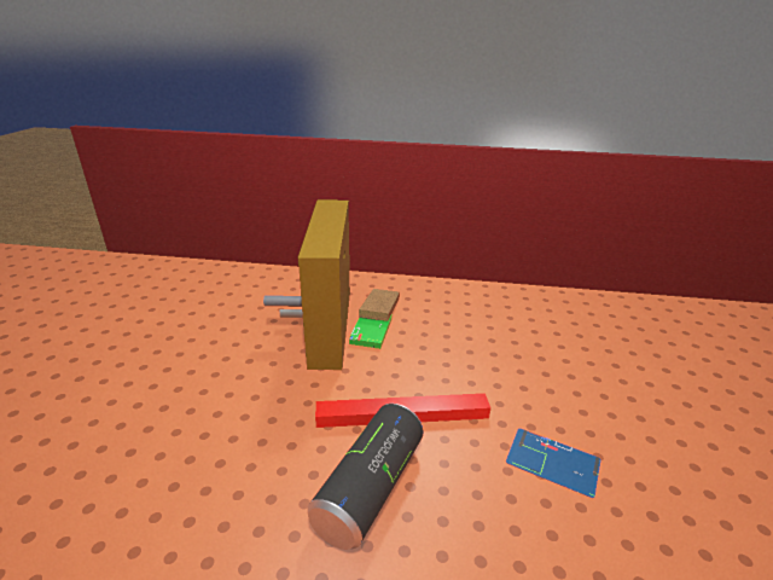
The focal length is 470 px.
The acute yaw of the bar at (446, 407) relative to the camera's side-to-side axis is 5°.
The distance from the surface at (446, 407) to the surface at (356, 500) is 6.7 in.
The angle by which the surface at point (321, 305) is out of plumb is 0°.
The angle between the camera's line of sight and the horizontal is 30°.
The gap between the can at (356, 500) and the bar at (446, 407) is 0.5 in.
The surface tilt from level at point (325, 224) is 0°.
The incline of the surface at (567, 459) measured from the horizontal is 0°.
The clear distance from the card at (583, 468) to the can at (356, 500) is 3.5 in.
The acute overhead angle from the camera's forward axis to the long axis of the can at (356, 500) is 26°.
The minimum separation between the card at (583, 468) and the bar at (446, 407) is 1.3 in.
